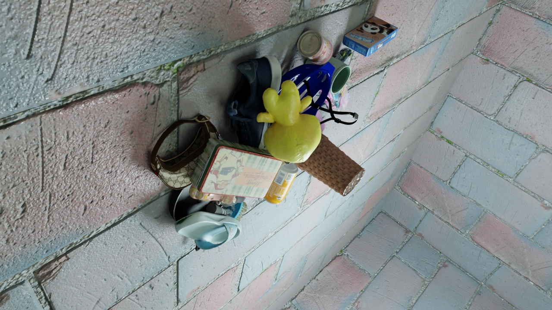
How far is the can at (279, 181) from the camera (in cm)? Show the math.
Edge pixels: (293, 163), (272, 203)
True size ≈ 14.8 cm
Size in pixels = √((293 - 272)² + (203 - 163)²) = 45 px
Focal length ≈ 400 px
Depth = focal length × true size / size in pixels = 400 × 14.8 / 45 = 131.6 cm
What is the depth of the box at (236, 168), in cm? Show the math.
Edge pixels: (197, 162), (273, 180)
True size ≈ 17.4 cm
Size in pixels = √((273 - 197)² + (180 - 162)²) = 78 px
Depth = focal length × true size / size in pixels = 400 × 17.4 / 78 = 89.2 cm
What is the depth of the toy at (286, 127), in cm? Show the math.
Edge pixels: (289, 80), (290, 162)
True size ≈ 18.2 cm
Size in pixels = √((290 - 289)² + (162 - 80)²) = 82 px
Depth = focal length × true size / size in pixels = 400 × 18.2 / 82 = 88.8 cm
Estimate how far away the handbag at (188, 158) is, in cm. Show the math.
Edge pixels: (207, 116), (163, 183)
True size ≈ 17.0 cm
Size in pixels = √((207 - 163)² + (183 - 116)²) = 80 px
Depth = focal length × true size / size in pixels = 400 × 17.0 / 80 = 85.0 cm
